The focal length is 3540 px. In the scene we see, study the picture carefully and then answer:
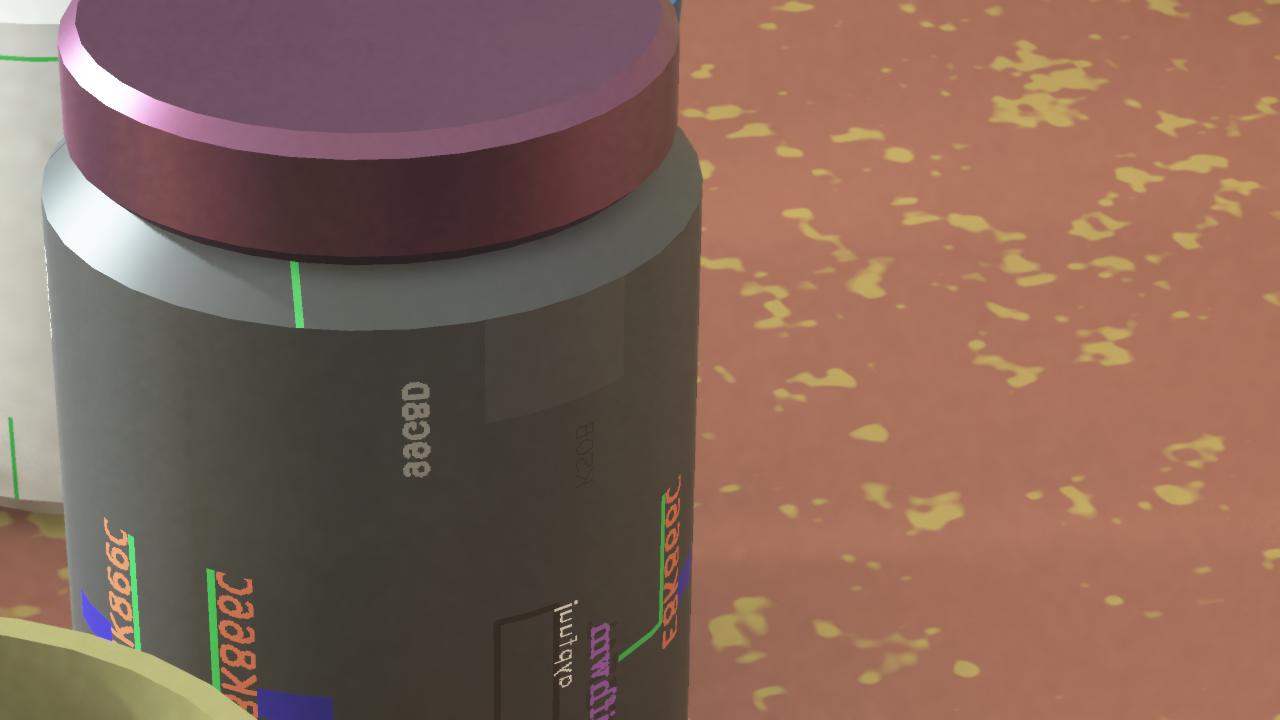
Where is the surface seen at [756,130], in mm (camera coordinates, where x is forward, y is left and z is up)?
(685, -23, 44)

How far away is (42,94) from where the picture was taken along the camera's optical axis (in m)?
0.515

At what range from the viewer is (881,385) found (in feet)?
1.961

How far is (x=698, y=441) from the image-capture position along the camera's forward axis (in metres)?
0.580

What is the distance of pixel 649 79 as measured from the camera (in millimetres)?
374

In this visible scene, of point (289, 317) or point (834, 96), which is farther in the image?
point (834, 96)

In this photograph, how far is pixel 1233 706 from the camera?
516 mm

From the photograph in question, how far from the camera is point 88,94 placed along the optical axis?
370 mm

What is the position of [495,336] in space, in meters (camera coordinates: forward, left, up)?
(0.367, 0.015, 0.002)

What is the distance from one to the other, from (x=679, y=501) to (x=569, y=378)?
0.109 ft

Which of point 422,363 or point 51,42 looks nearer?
point 422,363

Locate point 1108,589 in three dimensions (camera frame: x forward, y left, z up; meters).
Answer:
(0.543, -0.072, -0.035)

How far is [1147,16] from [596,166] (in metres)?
0.387

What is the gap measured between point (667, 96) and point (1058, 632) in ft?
0.583

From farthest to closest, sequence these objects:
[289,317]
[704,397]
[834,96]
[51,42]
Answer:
[834,96] > [704,397] > [51,42] > [289,317]

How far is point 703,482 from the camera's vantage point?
0.569 meters

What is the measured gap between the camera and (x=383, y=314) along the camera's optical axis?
0.363 metres

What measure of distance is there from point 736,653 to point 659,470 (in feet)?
0.450

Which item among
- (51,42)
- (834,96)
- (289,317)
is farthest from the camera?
(834,96)

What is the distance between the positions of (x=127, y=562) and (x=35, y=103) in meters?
0.143

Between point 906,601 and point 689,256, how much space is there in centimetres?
16.2

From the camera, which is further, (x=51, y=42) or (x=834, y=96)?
(x=834, y=96)

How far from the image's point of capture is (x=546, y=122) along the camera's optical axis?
36.3 cm
